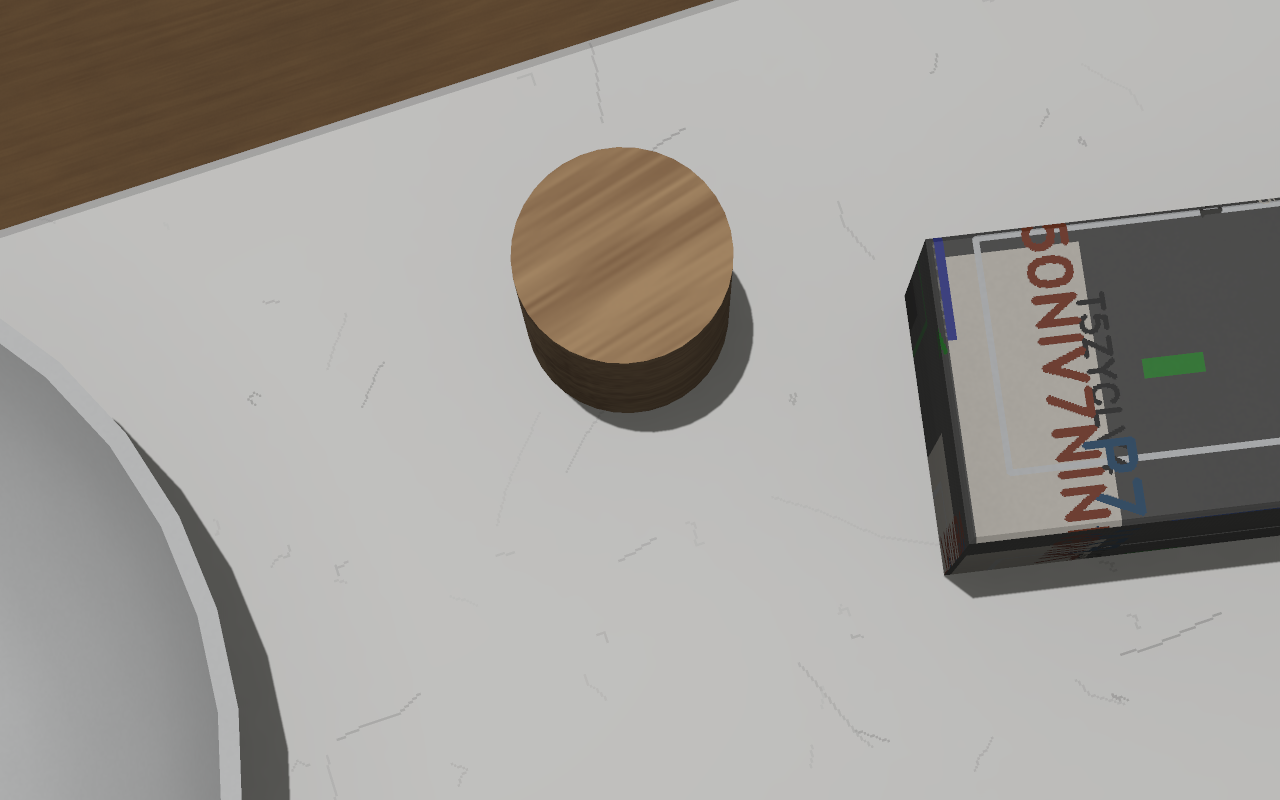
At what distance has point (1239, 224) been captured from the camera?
37.5 centimetres

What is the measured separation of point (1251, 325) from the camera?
0.372m

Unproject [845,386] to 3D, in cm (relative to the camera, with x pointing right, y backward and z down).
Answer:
(3.3, -41.0, -0.2)

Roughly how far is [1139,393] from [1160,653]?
5.1cm

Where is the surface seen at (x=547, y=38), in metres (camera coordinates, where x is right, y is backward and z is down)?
(-0.041, -1.138, -0.161)

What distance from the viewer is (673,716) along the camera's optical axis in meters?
0.400

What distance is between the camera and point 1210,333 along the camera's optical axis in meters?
0.372

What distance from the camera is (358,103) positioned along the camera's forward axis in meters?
1.133

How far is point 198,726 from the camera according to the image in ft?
1.223

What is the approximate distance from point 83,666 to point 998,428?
14.4 centimetres

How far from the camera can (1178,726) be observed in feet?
1.307

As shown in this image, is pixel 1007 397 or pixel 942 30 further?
pixel 942 30

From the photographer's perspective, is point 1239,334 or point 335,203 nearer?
point 1239,334

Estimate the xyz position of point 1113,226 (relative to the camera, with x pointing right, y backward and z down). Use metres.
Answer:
(0.070, -0.376, -0.026)

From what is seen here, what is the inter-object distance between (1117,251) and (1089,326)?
0.012m

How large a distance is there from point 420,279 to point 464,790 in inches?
3.25

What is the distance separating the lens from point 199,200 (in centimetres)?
41.7

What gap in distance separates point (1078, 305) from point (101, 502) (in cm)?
14.8

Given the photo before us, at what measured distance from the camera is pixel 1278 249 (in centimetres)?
37.5

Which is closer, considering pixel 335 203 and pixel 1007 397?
pixel 1007 397

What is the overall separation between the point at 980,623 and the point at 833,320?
0.054 metres
